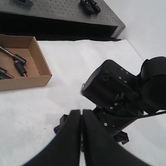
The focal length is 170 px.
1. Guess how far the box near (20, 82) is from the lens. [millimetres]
~409 millimetres.
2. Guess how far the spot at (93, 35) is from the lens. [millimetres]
~838 millimetres.
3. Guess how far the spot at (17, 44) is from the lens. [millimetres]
~501 millimetres.
